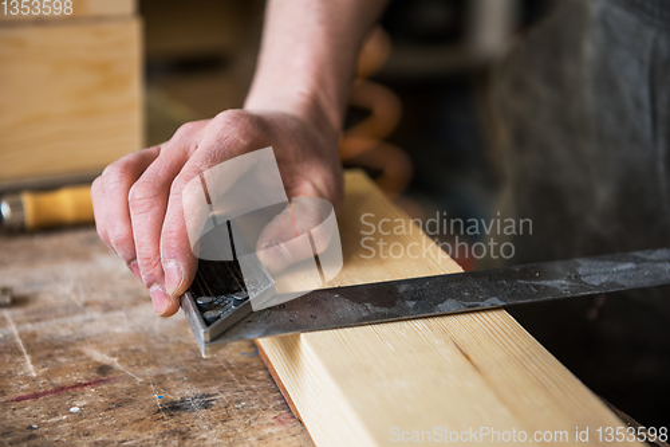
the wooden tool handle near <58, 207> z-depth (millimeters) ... 535
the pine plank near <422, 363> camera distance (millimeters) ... 357
